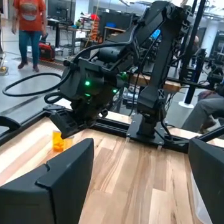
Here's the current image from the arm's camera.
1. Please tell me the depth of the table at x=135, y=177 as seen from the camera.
20.3 in
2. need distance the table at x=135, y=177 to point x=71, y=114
9.2 in
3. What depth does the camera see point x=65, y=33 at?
212.8 in
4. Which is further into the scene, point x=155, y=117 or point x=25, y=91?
point x=25, y=91
